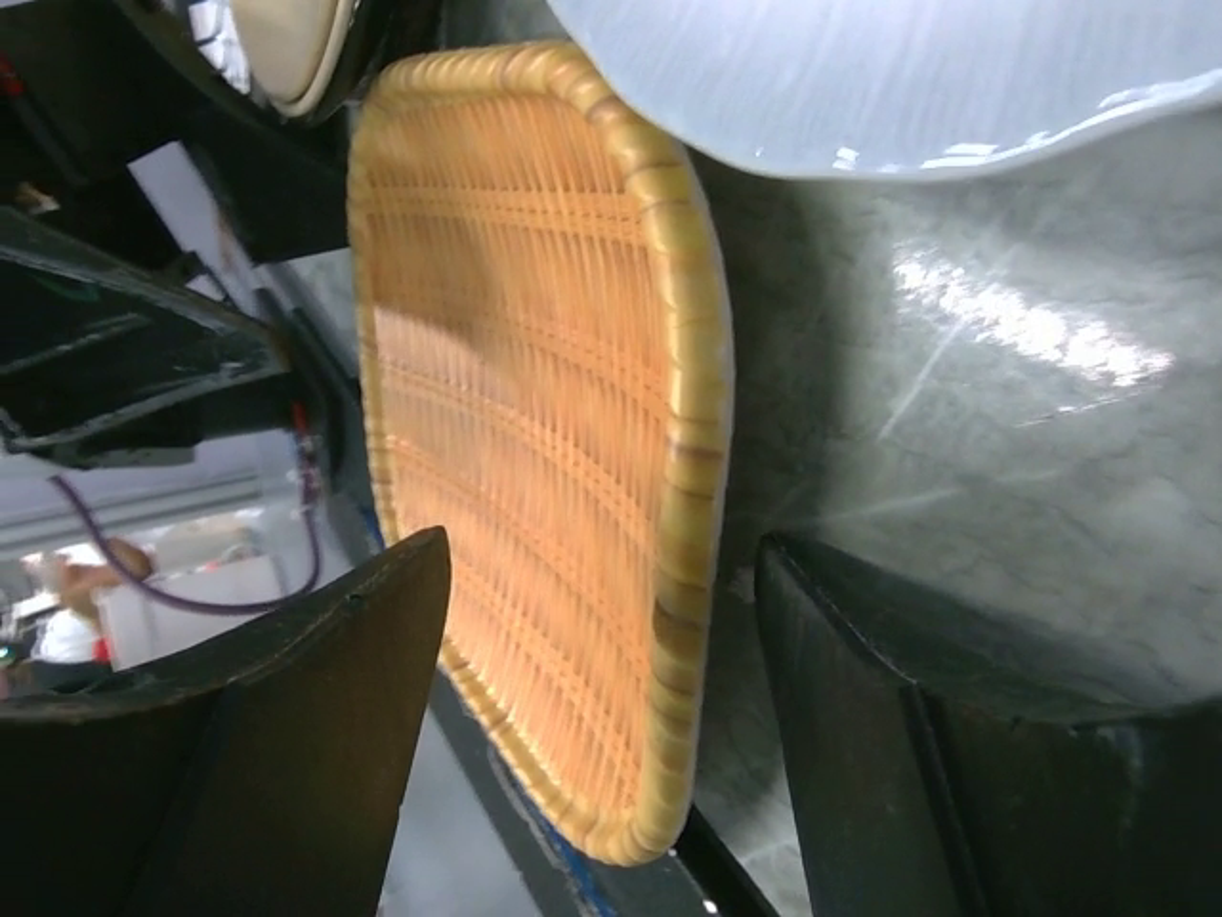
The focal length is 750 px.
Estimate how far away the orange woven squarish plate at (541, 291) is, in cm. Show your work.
Real size ~ 18.8 cm
Opposite edges: (520, 45), (587, 851)
Size in the image = sqrt((587 - 520)**2 + (851 - 45)**2) = 809 px
Depth = focal length * real size / size in the image = 750 * 18.8 / 809 = 17.4 cm
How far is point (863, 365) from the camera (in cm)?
12.3
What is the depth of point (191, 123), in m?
0.26
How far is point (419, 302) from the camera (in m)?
0.25
